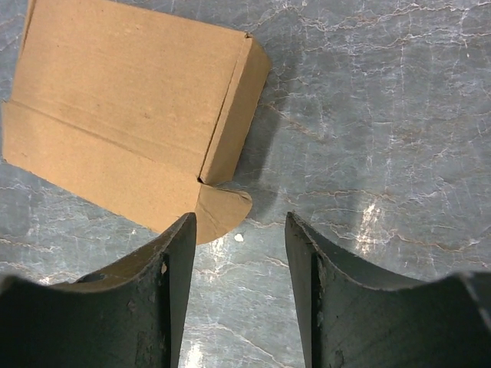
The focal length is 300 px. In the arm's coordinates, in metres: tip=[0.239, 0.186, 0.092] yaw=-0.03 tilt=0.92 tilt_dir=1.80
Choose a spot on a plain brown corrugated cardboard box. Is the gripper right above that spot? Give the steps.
Plain brown corrugated cardboard box: pixel (128, 111)
Going straight down, the gripper lands at: (274, 207)
Gap right in the picture ~ -0.086 m
Gap up in the picture ~ 0.066 m
Picture right, in the arm's axes = (cos(yaw), sin(yaw)) = (cos(-0.03), sin(-0.03)) = (1.000, -0.030)
Picture up, in the arm's axes = (-sin(yaw), cos(yaw)) = (0.030, 1.000)
Move = gap right * picture right + gap up * picture up = -0.086 * (1.000, -0.030) + 0.066 * (0.030, 1.000) = (-0.084, 0.069) m
New position = tip + move = (0.239, 0.186) + (-0.084, 0.069) = (0.155, 0.255) m
Distance to move = sqrt((-0.084)**2 + 0.069**2) = 0.109 m
Lined up (within 0.02 m)? 0.109 >= 0.02, so no
